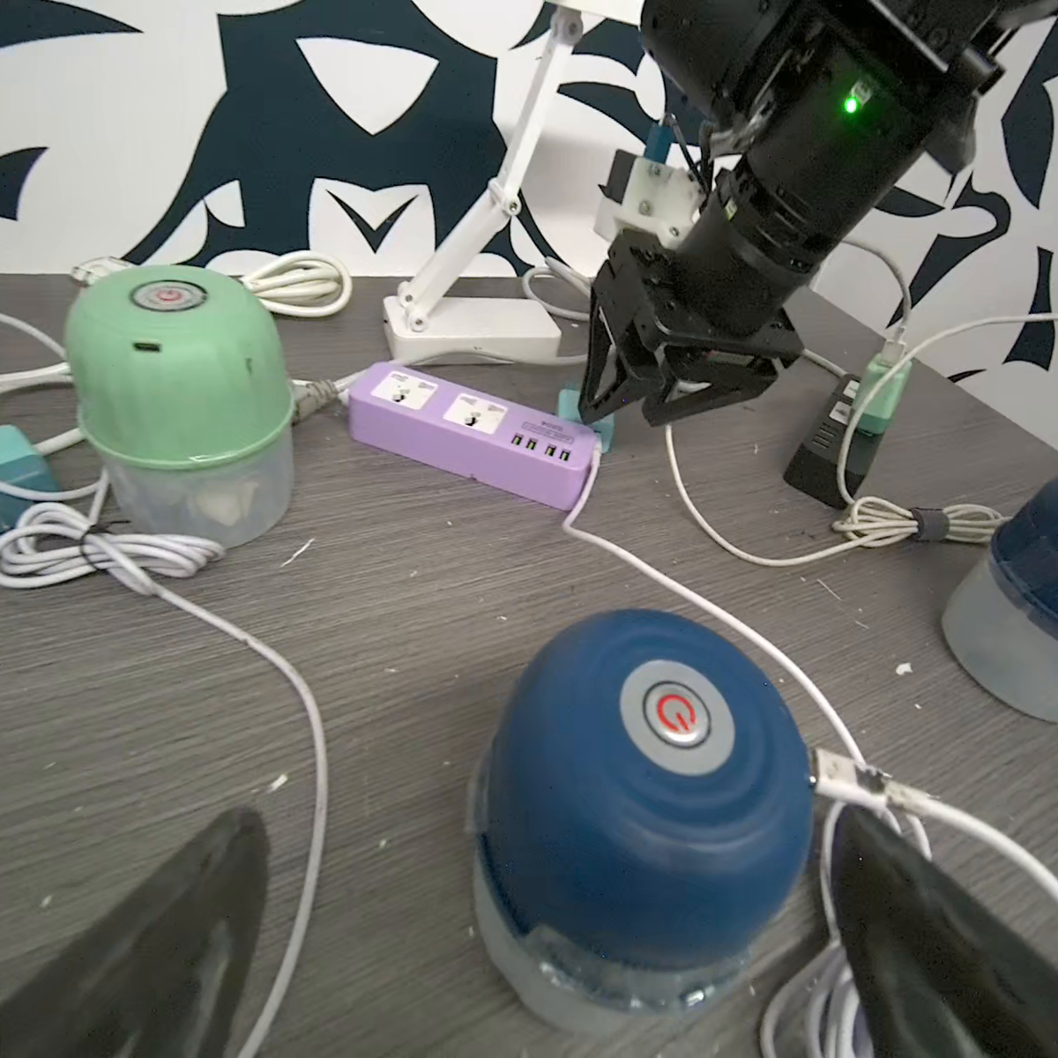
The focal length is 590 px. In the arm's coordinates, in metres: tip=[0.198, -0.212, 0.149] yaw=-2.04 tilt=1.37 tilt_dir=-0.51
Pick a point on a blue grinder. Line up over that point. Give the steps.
Blue grinder: pixel (644, 780)
Where the gripper would land: (446, 1057)
Error right in the image: about 0.032 m
Error up in the image: about 0.027 m
Image right, in the arm's axes = (cos(yaw), sin(yaw)) = (cos(-2.04), sin(-2.04)) = (-0.452, -0.892)
Image up, in the arm's axes = (-sin(yaw), cos(yaw)) = (0.892, -0.452)
Move = error right * image right + error up * image up = 0.032 * (-0.452, -0.892) + 0.027 * (0.892, -0.452) = (0.010, -0.041) m
Goal = tip + move = (0.198, -0.212) + (0.010, -0.041) = (0.208, -0.253) m
Distance to move = sqrt(0.010^2 + (-0.041)^2) = 0.042 m
Already lined up (within 0.02 m)? 0.042 >= 0.02, so no
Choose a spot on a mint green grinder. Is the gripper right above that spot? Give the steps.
Mint green grinder: pixel (174, 346)
Where the gripper would land: (446, 1057)
Error right in the image: about -0.141 m
Error up in the image: about 0.181 m
Image right, in the arm's axes = (cos(yaw), sin(yaw)) = (cos(-2.04), sin(-2.04)) = (-0.452, -0.892)
Image up, in the arm's axes = (-sin(yaw), cos(yaw)) = (0.892, -0.452)
Move = error right * image right + error up * image up = -0.141 * (-0.452, -0.892) + 0.181 * (0.892, -0.452) = (0.225, 0.044) m
Goal = tip + move = (0.198, -0.212) + (0.225, 0.044) = (0.423, -0.168) m
Distance to move = sqrt(0.225^2 + 0.044^2) = 0.229 m
Lined up (within 0.02 m)? 0.229 >= 0.02, so no
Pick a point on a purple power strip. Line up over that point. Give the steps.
Purple power strip: pixel (509, 446)
Where the gripper would land: (446, 1057)
Error right in the image: about 0.006 m
Error up in the image: about 0.263 m
Image right, in the arm's axes = (cos(yaw), sin(yaw)) = (cos(-2.04), sin(-2.04)) = (-0.452, -0.892)
Image up, in the arm's axes = (-sin(yaw), cos(yaw)) = (0.892, -0.452)
Move = error right * image right + error up * image up = 0.006 * (-0.452, -0.892) + 0.263 * (0.892, -0.452) = (0.232, -0.124) m
Goal = tip + move = (0.198, -0.212) + (0.232, -0.124) = (0.430, -0.336) m
Distance to move = sqrt(0.232^2 + (-0.124)^2) = 0.263 m
Already lined up (within 0.02 m)? 0.263 >= 0.02, so no
